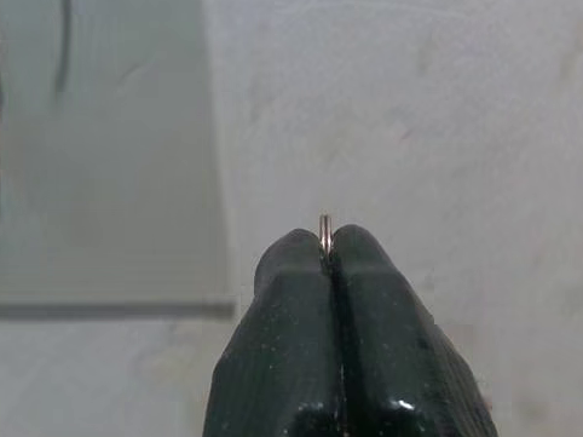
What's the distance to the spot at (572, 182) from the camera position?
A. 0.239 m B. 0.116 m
A

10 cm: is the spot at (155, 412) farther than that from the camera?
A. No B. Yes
B

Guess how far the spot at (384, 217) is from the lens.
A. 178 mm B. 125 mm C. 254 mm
C

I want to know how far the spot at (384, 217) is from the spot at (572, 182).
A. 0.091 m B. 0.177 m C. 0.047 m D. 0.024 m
A

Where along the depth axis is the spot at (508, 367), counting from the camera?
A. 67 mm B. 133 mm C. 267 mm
C

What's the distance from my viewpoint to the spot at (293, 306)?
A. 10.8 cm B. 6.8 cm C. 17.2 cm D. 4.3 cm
B

